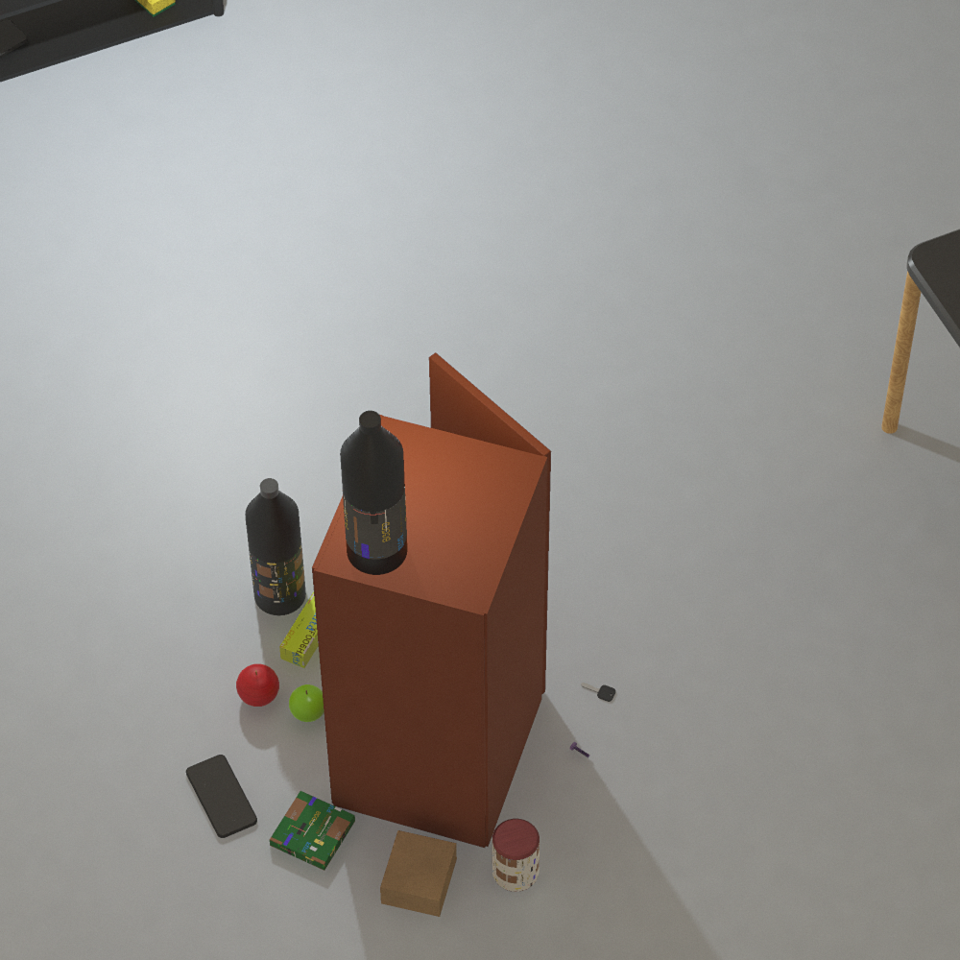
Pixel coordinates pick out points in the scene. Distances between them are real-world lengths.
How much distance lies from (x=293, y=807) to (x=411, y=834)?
206 millimetres

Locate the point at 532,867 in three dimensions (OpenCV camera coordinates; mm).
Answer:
(82, 606, 4823)

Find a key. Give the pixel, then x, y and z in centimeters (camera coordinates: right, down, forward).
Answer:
(602, 691), at (20.2, 34.9, 508.6)

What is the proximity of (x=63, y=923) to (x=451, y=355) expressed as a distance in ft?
4.221

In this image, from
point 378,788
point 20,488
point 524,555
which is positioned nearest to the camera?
point 524,555

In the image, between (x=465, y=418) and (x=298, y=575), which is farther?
(x=298, y=575)

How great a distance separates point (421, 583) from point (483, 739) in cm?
35.4

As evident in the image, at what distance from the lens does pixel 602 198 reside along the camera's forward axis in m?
5.730

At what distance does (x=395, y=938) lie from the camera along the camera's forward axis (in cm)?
482.2

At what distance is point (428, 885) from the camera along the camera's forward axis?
15.800 ft

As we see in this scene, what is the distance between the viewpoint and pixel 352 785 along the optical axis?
4.891 m

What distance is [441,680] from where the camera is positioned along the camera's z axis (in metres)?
4.553

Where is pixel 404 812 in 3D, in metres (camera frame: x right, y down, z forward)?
(-0.120, 0.530, 4.907)

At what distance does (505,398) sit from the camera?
214.64 inches

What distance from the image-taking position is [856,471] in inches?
210.79

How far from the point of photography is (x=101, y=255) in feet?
18.543

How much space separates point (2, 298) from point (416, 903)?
1.471m

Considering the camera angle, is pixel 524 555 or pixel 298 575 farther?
pixel 298 575

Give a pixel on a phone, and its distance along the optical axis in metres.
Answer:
(221, 796), 4.966 metres
